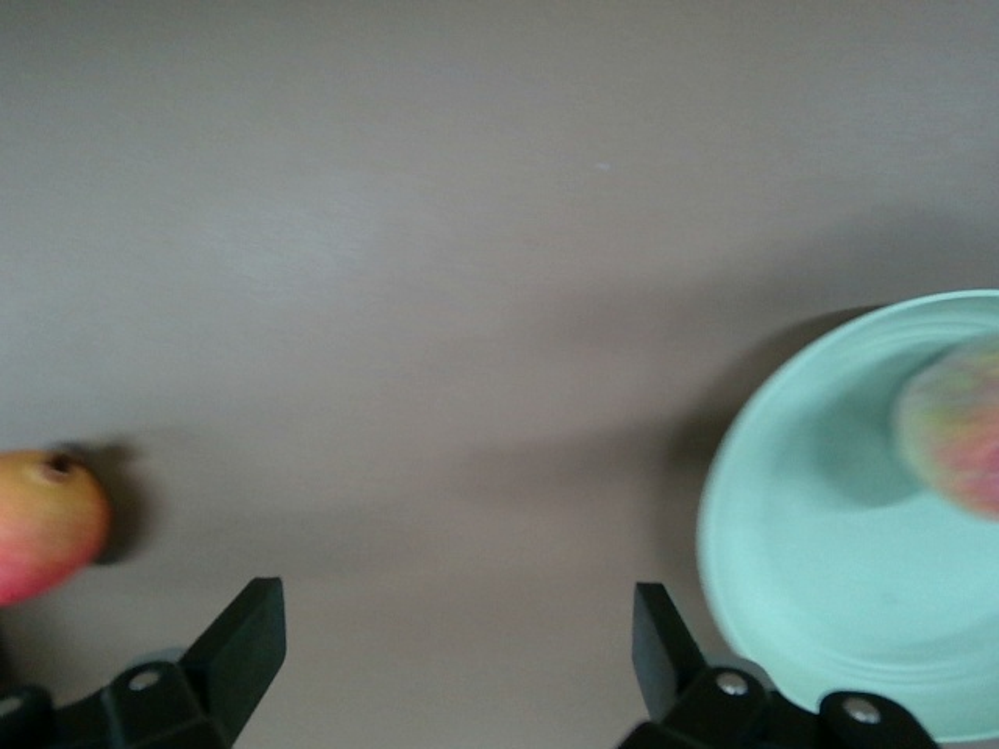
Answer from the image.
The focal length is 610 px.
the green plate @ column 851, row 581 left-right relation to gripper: Right.
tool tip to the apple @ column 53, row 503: 0.253 meters.
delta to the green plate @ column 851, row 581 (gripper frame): Right: 0.194 meters, down: 0.064 meters, forward: 0.140 meters.
